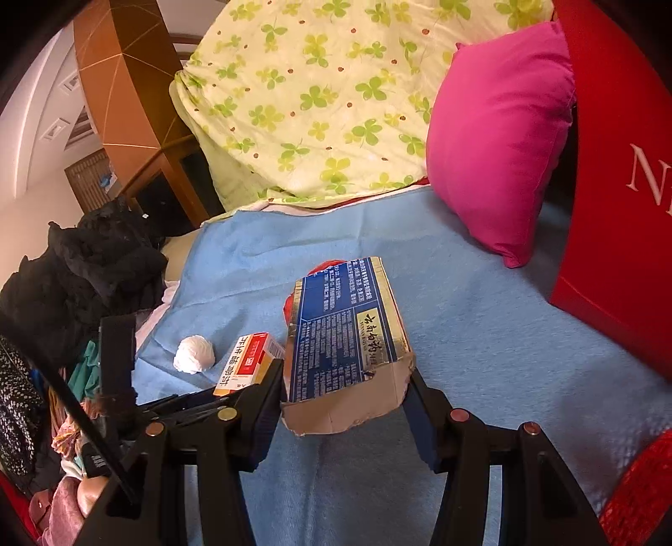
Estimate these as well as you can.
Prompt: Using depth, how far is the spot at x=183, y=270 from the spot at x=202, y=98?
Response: Around 28.8 inches.

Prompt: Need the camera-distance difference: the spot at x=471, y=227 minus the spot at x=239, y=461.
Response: Around 10.4 inches.

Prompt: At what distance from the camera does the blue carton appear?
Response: Around 4.5 inches.

